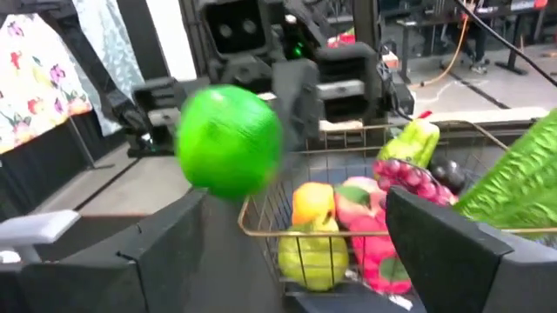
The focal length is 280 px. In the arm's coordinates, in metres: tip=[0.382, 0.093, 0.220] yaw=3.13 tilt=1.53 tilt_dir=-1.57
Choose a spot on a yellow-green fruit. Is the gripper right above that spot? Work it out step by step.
Yellow-green fruit: at (306, 269)
Where the gripper would land: below the image
Error right in the image ≈ 0.000 m
Error up in the image ≈ 0.130 m
Image right, in the arm's axes = (cos(yaw), sin(yaw)) = (cos(3.13), sin(3.13)) = (-1.000, 0.012)
Image up, in the arm's axes = (-sin(yaw), cos(yaw)) = (-0.012, -1.000)
Move = error right × image right + error up × image up = 0.000 × (-1.000, 0.012) + 0.130 × (-0.012, -1.000) = (-0.002, -0.130) m
Target = tip + move = (0.382, 0.093) + (-0.002, -0.130) = (0.380, -0.037) m
Length of the move = √((-0.002)² + (-0.130)²) = 0.130 m
Lined up (within 0.02 m)? 0.130 ≥ 0.02, so no
